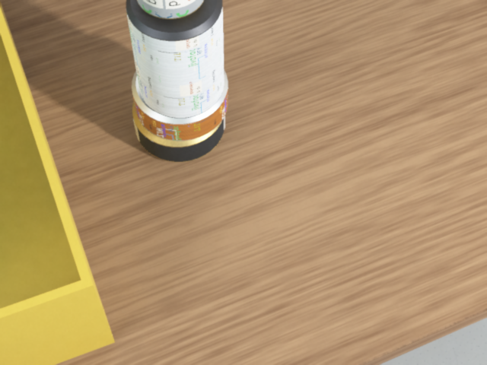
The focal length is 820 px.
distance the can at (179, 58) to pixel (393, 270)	26.0 cm
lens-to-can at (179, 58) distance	62.8 cm
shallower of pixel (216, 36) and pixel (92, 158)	pixel (216, 36)
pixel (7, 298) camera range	69.0 cm
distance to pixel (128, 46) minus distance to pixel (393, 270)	12.1 cm
